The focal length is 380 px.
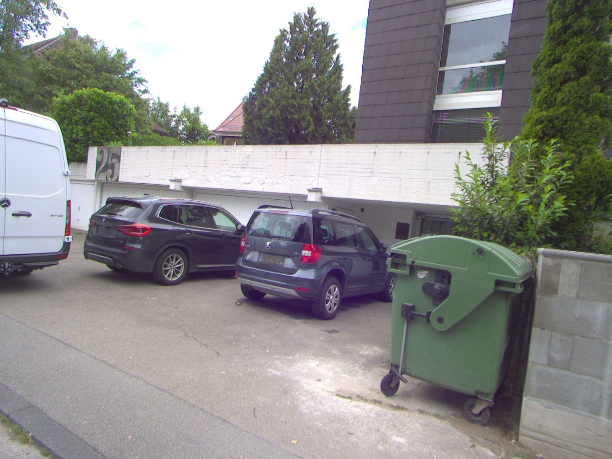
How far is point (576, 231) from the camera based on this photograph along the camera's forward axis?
14.1ft

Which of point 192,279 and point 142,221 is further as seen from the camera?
point 192,279

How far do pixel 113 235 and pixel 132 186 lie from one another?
9.03 meters

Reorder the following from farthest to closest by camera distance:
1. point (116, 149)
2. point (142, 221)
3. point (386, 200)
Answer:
point (116, 149), point (386, 200), point (142, 221)

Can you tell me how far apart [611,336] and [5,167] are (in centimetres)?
701

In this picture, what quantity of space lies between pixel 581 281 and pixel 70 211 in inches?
266

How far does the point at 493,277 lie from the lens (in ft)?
9.27

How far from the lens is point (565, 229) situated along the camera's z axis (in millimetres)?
4344

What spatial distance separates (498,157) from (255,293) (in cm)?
432

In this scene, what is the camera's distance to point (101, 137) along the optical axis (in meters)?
15.6

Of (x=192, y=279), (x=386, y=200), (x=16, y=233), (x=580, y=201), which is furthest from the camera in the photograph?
(x=386, y=200)

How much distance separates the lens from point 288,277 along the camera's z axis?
18.4ft

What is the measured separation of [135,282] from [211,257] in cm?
154

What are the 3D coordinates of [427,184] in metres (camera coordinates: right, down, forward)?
(2.74, -0.97, 8.58)

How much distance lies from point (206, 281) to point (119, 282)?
5.72 feet

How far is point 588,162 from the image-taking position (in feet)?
13.9

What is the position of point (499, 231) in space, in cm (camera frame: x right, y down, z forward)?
(215, 2, 422)

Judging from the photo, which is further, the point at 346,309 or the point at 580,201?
the point at 346,309

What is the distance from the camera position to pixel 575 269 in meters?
2.67

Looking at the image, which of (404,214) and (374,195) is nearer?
(374,195)

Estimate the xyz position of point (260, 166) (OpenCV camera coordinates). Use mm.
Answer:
(-1319, -1750, 10979)

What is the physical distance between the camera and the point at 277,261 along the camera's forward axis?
232 inches

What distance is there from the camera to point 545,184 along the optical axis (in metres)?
4.16
